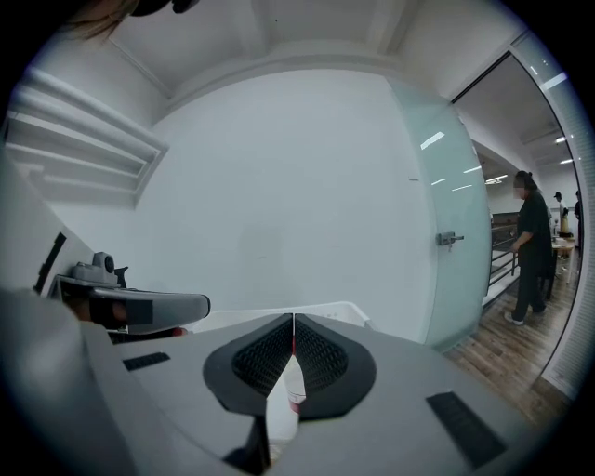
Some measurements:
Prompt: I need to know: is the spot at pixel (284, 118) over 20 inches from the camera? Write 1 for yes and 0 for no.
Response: 1

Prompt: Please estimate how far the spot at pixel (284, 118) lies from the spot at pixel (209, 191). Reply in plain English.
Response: About 27.4 inches apart.

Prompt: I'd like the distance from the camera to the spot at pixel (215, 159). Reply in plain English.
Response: Approximately 31.2 inches.

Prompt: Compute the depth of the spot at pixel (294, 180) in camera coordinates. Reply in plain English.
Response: Its depth is about 30.6 inches.

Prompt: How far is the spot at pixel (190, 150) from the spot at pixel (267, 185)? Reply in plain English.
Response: Estimated: 28.3 inches.

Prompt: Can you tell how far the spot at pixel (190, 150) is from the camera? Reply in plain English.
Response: Roughly 31.4 inches.

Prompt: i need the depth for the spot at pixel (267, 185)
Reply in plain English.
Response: Close to 30.9 inches.

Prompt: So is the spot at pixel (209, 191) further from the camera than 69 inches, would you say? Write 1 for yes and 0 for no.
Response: 0

